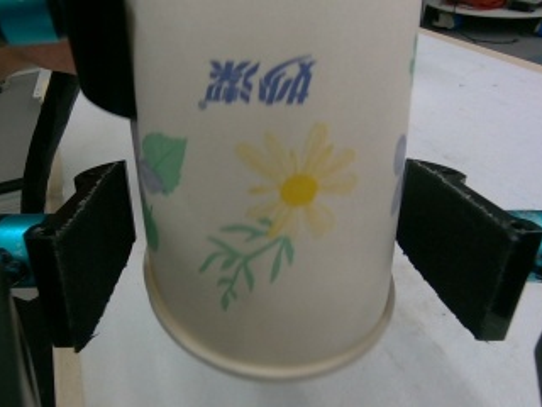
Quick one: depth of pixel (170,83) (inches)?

2.9 inches

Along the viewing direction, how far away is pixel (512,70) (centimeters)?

43.7 centimeters

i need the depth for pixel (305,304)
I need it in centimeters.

8.0 centimeters

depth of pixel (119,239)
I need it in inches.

3.8 inches

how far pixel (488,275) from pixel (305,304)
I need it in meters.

0.037 meters

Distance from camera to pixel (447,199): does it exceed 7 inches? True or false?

false

